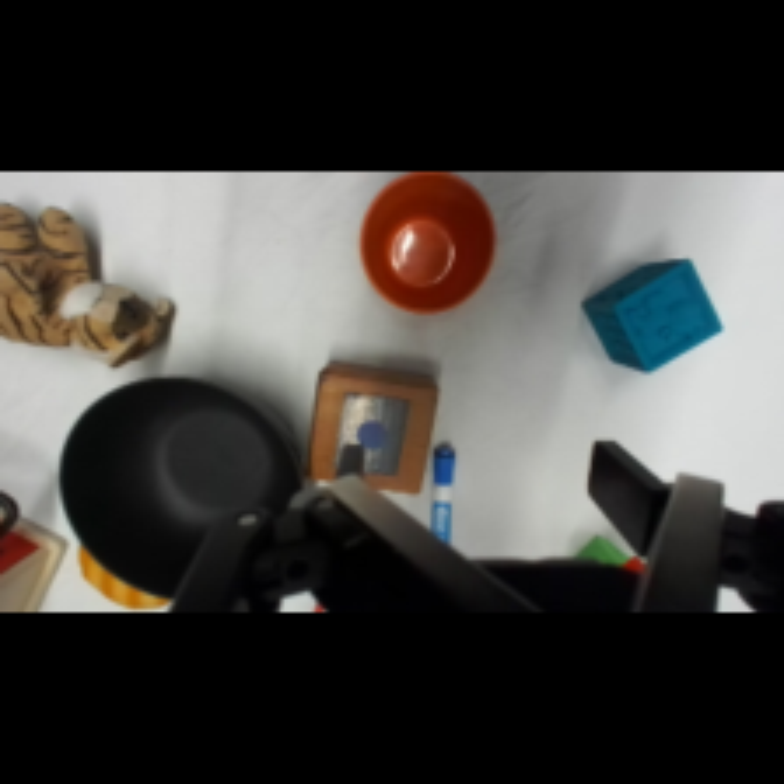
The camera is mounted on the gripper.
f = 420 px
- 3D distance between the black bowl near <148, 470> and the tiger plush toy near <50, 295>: 15.0 centimeters
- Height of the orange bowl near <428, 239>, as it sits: 7.4 centimeters
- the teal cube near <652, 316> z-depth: 28.2 centimeters
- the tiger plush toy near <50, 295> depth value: 29.4 centimeters
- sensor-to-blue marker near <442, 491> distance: 35.1 centimeters
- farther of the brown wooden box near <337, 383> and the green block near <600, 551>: the green block
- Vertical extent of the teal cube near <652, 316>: 5.4 centimeters
